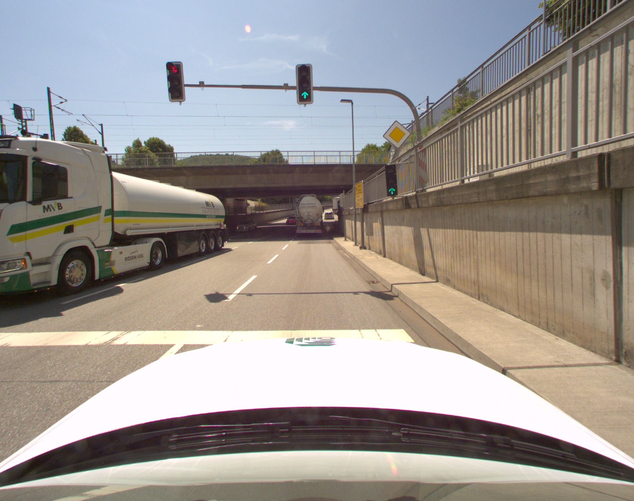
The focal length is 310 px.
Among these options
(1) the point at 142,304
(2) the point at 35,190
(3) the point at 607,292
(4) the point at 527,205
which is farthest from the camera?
(2) the point at 35,190

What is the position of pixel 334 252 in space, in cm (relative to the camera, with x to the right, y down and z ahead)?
(91, 5, 1625)

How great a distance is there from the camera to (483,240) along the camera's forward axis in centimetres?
513

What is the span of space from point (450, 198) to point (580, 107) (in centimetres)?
266

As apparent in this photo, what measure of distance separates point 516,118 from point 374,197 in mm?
9526

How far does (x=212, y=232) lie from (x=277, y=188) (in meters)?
17.5

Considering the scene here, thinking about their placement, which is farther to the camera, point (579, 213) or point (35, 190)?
point (35, 190)

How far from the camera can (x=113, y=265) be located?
8.07 meters

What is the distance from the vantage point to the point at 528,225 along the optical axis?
158 inches

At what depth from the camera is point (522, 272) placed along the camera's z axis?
4.27 meters

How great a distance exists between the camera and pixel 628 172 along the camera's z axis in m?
2.64

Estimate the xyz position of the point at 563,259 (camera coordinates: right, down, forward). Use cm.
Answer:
(274, 8, 354)

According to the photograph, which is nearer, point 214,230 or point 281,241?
point 214,230

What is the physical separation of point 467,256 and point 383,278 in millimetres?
2558

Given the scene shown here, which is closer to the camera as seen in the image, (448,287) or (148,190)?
(448,287)

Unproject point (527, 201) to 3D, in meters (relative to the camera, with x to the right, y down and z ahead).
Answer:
(2.69, -0.63, 3.99)

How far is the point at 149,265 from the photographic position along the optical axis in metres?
9.84

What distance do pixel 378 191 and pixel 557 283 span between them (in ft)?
31.3

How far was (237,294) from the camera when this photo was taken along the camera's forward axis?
691 cm

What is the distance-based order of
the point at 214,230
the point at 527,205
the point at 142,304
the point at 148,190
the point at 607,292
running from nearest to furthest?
the point at 607,292 < the point at 527,205 < the point at 142,304 < the point at 148,190 < the point at 214,230

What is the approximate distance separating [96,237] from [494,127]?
8.84 meters

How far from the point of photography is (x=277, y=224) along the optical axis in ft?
176

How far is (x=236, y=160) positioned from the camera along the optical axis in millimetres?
29002
